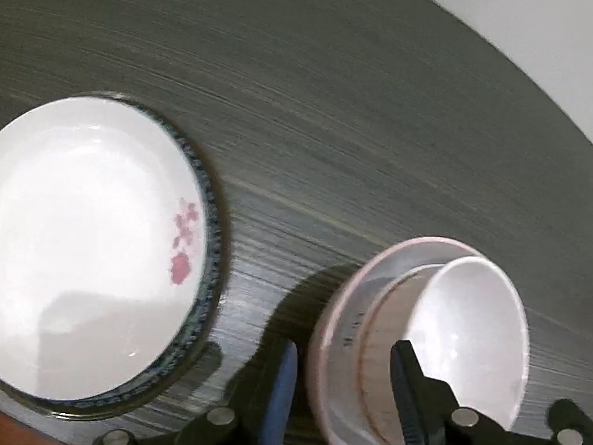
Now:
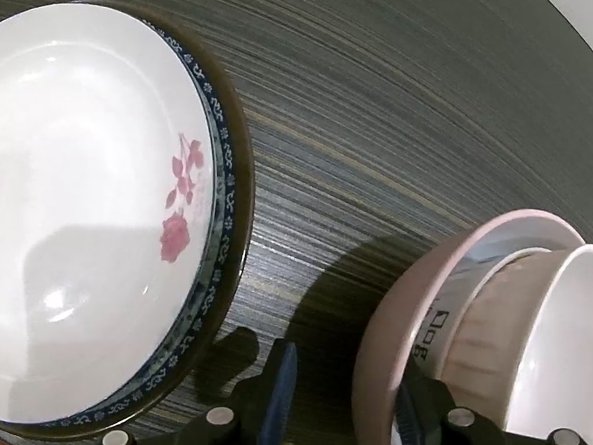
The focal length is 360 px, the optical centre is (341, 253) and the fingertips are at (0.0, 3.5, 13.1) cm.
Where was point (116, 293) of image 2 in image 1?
[139, 307]
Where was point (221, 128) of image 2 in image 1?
[208, 192]
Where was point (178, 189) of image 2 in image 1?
[181, 236]
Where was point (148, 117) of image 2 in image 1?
[158, 186]
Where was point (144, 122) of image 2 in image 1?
[155, 189]
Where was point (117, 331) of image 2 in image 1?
[139, 331]
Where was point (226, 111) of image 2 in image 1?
[211, 180]
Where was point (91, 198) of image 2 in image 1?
[114, 240]
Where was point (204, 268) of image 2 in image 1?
[201, 289]
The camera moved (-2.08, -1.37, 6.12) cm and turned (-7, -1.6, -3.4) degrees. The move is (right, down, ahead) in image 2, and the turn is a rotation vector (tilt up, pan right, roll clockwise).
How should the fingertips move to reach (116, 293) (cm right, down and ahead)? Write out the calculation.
Match in image 1: (139, 307)
Lens distortion: significant, but it mostly cancels in the depth
Without the rotation = (139, 307) rotated by (7, 1.6, 3.4) degrees = (152, 251)
Parallax in y = 251 - 293 = -42 px
Pixels from centre = 251 - 253 = -2 px
Depth = (focal length * move down - pixels from centre * move ahead) / parallax = (360 * (-1.37) - (-2) * 6.12) / (-42) = (-493.2 - (-12.24)) / (-42) = -480.96 / (-42) = 11.5 cm
Right of the camera ≈ -8.4 cm
Down from the camera ≈ 1.5 cm
From the fingertips = (right, down, depth) - fingertips = (-8.4, 1.5, 11.5) - (0.0, 3.5, 13.1) = (-8.4, -2.0, -1.6) cm
Would closing now pinch that exact spot? no
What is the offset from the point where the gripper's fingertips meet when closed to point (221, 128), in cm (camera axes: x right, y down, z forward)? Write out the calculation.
Match in image 1: (208, 192)
Lens distortion: too large to triangulate
Depth by eye ≈ 13.4 cm
Right of the camera ≈ -4.8 cm
Down from the camera ≈ -5.1 cm
From the fingertips = (right, down, depth) - fingertips = (-4.8, -5.1, 13.4) - (0.0, 3.5, 13.1) = (-4.8, -8.6, 0.3) cm
Would closing now pinch that exact spot? no
